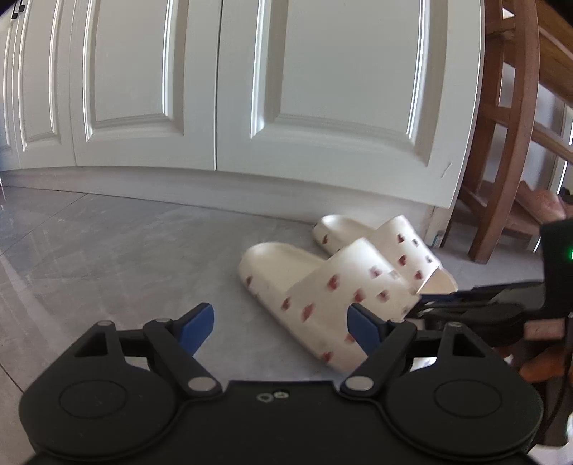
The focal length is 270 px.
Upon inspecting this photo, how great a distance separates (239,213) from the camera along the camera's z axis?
1.574ft

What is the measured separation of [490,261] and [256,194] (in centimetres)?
47.5

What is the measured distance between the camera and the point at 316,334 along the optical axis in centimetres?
22.5

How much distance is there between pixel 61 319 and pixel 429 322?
1.268 ft

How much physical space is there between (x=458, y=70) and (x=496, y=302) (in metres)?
0.330

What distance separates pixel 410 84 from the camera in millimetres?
295

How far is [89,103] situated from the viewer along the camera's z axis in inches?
15.56

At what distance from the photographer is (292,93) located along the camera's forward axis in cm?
34.1

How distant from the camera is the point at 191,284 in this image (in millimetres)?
314

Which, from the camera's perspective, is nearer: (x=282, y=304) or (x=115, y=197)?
(x=282, y=304)

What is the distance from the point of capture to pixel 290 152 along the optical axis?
0.389m

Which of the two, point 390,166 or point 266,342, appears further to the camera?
point 390,166

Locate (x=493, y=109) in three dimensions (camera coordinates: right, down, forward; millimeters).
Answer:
(384, -247, 326)

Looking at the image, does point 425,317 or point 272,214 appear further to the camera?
point 272,214

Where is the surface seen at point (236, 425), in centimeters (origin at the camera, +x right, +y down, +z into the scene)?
(-1.0, 3.9, 4.7)

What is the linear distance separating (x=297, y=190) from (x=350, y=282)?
0.815 ft

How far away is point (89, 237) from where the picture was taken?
37.7 cm
